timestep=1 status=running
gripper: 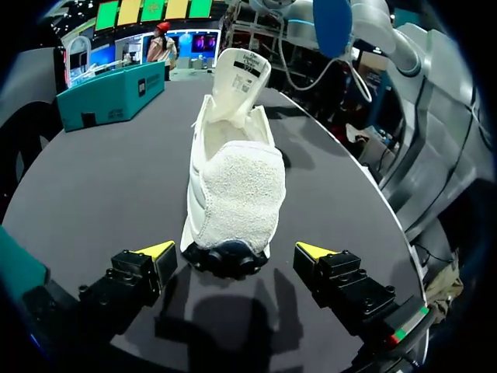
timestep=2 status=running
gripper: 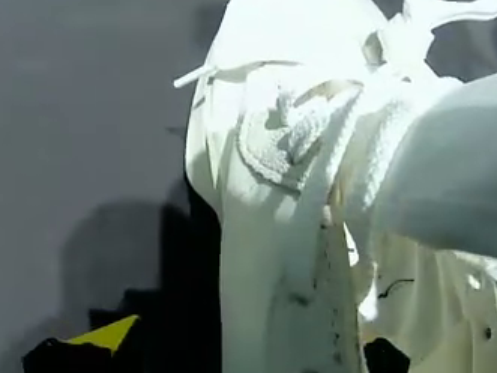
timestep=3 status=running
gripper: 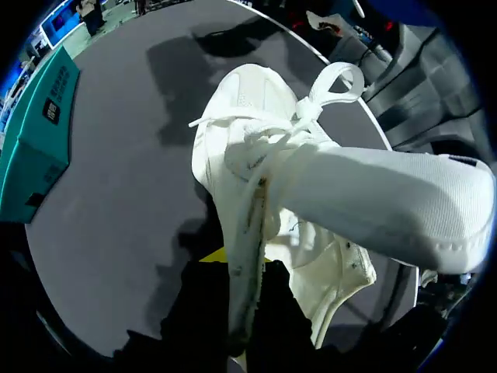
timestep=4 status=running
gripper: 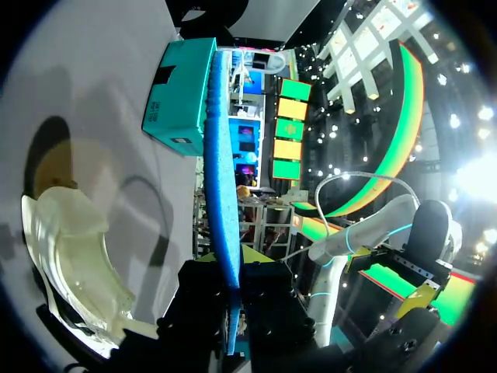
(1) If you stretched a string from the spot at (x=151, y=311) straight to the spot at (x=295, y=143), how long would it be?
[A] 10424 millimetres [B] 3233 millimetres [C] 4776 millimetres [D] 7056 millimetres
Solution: D
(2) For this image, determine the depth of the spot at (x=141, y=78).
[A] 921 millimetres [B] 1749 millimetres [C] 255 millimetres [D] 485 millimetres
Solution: C
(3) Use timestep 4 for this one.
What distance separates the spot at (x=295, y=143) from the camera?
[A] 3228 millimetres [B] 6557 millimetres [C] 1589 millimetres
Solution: B
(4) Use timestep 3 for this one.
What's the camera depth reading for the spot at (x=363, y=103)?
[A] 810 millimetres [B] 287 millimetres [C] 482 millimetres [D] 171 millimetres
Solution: B
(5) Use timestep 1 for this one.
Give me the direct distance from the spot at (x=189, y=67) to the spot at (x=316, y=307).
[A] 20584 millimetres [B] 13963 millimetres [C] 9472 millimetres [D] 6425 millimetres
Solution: D
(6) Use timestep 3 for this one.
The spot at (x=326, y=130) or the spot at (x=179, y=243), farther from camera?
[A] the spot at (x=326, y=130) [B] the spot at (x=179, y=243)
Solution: A
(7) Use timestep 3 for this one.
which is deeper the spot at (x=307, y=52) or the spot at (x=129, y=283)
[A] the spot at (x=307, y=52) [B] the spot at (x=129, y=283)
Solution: A
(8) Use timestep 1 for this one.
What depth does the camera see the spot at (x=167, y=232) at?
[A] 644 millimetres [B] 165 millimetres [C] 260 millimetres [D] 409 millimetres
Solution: B
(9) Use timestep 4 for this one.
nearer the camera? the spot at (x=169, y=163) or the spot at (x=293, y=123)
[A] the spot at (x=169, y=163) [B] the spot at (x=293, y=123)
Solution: A
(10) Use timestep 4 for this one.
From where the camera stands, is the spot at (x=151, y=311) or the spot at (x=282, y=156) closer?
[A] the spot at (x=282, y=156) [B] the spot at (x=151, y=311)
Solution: B
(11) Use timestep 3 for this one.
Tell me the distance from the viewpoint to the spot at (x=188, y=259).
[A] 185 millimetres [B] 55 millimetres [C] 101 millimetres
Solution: A
